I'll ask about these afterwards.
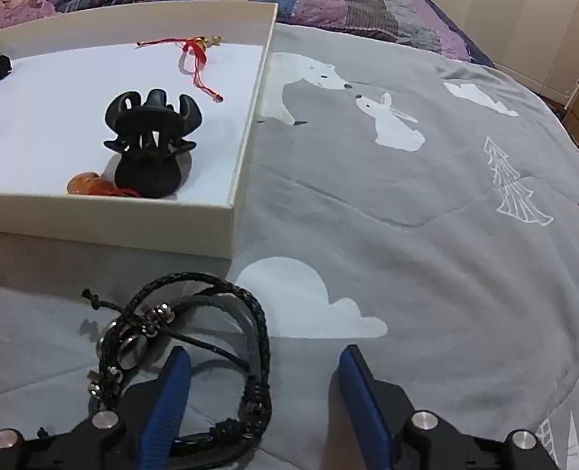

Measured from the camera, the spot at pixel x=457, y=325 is 139 mm away.
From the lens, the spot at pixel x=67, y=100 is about 206 mm away.
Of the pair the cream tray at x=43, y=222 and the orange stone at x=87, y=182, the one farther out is the orange stone.
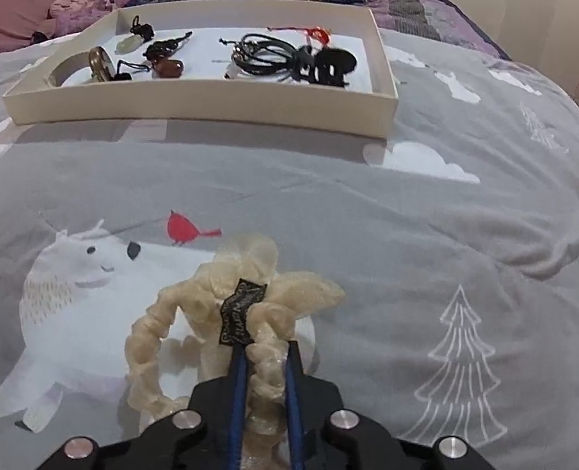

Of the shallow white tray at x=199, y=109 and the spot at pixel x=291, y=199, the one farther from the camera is the shallow white tray at x=199, y=109.
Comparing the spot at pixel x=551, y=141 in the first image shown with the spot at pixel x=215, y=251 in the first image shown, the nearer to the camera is the spot at pixel x=215, y=251 in the first image shown.
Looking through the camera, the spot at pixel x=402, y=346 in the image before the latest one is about 132 mm away.
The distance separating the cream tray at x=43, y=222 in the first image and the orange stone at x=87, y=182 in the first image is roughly 36 mm.
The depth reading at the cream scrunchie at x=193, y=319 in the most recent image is 123 mm.
